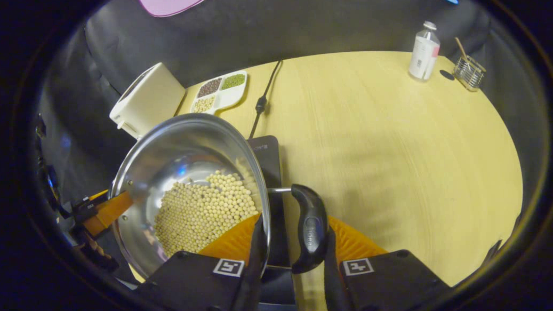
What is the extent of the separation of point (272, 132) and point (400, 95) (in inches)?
11.22

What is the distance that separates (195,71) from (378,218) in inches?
23.20

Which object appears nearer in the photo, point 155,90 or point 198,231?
point 198,231

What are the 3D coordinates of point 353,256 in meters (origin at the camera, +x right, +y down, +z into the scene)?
(0.041, 0.065, 0.074)

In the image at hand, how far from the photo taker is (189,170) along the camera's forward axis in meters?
0.233

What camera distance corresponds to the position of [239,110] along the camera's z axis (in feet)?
1.164

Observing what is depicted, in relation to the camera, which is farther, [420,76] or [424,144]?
[420,76]

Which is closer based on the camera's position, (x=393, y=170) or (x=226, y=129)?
(x=226, y=129)

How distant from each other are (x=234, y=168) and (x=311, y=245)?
140 millimetres

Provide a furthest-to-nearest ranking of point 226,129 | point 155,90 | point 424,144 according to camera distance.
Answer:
point 155,90 → point 424,144 → point 226,129

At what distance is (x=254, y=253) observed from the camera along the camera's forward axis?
83mm

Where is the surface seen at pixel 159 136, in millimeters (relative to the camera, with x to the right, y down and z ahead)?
(-162, -26, 196)

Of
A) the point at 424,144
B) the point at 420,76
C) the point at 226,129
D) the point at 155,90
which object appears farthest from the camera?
the point at 155,90

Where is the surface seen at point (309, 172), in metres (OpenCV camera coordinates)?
(0.049, 0.029, 0.253)

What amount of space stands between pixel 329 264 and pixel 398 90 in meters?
0.381

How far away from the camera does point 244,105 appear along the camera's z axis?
35.8 centimetres

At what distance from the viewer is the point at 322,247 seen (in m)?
0.094

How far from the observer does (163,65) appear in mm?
335

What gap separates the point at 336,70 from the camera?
349mm

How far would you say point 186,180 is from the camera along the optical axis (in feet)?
0.756

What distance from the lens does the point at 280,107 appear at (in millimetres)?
333

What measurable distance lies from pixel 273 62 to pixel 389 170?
1.411 ft

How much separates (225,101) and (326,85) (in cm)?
22.8
